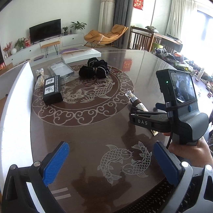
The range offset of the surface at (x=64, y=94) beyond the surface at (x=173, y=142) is 6.3 inches.
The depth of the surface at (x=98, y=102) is 10.8 inches.
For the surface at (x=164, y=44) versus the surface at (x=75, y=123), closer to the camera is the surface at (x=75, y=123).
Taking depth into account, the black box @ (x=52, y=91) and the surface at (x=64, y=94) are 1.9 inches apart.
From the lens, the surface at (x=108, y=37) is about 70.3 inches away.
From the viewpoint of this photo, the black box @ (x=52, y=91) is 9.6 inches away.
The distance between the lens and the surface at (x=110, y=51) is 23.7 inches.
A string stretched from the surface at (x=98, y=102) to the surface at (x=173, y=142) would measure 8.2 inches.
